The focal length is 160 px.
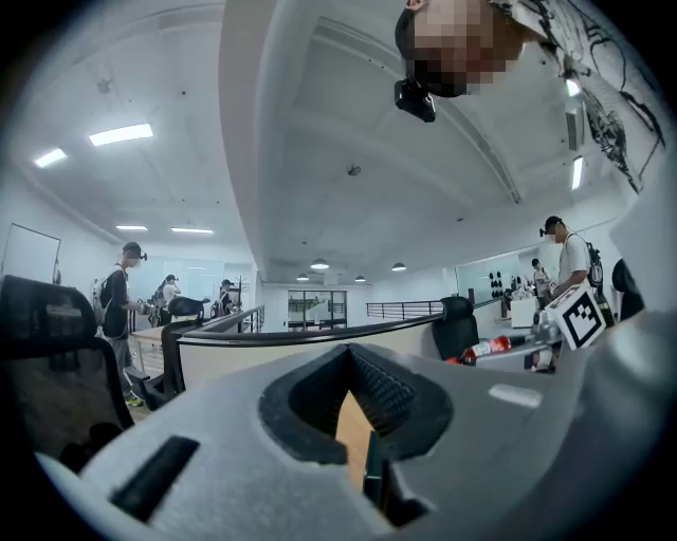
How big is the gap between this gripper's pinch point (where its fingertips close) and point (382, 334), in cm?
80.3

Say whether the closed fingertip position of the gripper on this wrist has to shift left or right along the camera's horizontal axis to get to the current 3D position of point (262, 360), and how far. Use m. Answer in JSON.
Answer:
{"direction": "left", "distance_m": 0.329}

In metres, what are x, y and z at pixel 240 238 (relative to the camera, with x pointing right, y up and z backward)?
(-3.217, 0.932, -4.494)

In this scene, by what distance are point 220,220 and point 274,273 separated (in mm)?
3007

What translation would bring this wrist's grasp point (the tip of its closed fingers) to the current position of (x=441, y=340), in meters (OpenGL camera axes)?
(0.622, -0.414, -0.758)

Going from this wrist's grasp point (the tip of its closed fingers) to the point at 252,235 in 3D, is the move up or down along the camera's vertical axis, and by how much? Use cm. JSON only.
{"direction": "up", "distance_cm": 55.2}

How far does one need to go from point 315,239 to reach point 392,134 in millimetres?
4216

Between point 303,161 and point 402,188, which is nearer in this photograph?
point 303,161

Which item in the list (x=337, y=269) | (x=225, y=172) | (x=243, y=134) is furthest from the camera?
(x=337, y=269)

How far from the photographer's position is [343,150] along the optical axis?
235.9cm

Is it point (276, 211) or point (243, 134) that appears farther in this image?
point (276, 211)

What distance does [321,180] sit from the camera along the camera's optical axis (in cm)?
304.3

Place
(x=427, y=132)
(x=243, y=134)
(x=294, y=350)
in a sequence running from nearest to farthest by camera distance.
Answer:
(x=294, y=350)
(x=243, y=134)
(x=427, y=132)

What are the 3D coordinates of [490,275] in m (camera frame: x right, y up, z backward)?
(5.295, -0.273, -4.508)

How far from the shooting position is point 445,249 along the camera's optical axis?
5.64 m

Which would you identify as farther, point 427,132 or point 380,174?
point 380,174

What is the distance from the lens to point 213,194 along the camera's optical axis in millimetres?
3014

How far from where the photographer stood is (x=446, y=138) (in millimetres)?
1945

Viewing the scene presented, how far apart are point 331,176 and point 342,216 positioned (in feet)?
4.86

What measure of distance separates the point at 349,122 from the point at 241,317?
3.01m

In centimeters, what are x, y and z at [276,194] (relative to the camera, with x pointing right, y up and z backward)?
(-152.7, 169.1, -335.1)

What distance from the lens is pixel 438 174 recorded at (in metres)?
2.77

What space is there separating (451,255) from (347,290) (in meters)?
4.75

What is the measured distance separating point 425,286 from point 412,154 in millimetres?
5165

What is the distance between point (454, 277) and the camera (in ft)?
19.32

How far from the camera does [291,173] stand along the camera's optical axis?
9.202 ft

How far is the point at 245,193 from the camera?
1.30m
